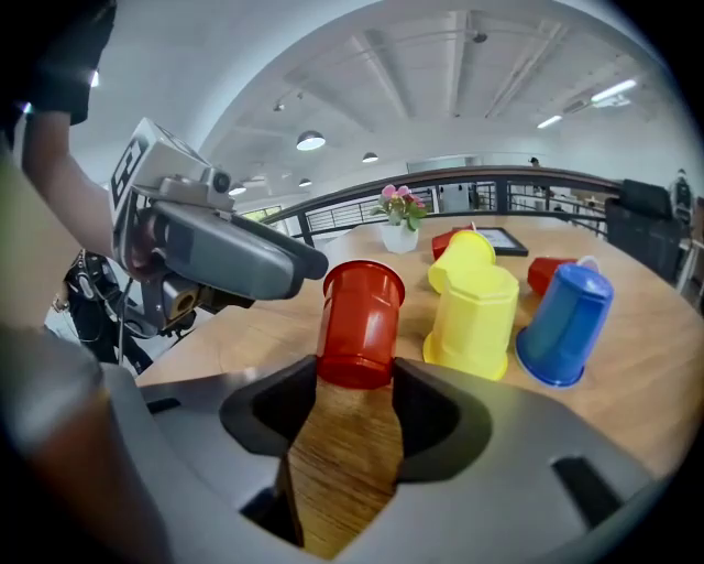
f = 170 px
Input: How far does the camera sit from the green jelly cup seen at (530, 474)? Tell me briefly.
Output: This photo doesn't show any green jelly cup.
Input: Is the upturned yellow cup seen at (474, 320) nearer the camera than the spot at pixel (421, 182) is? (Y/N)
Output: Y
Input: The spot at pixel (430, 372) and the spot at pixel (459, 156): which one is nearer to the camera? Tell me briefly.
Output: The spot at pixel (430, 372), it seems.
Input: Find a red cup. Give the pixel, then the depth in cm.
Output: (358, 320), 9.9 centimeters
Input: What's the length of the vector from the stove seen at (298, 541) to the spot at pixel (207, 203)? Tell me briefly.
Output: I don't see any stove in this image.
